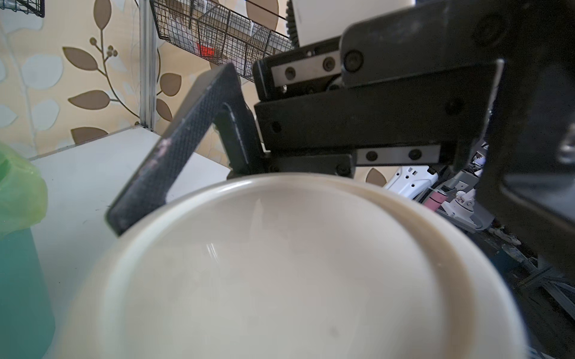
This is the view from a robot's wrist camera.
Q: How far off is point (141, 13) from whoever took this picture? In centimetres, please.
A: 59.6 centimeters
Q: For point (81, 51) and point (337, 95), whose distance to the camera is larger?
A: point (81, 51)
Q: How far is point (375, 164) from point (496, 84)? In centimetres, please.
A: 5.4 centimeters
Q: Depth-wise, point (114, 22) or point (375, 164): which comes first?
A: point (375, 164)
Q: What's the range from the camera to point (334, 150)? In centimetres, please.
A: 11.1 centimeters
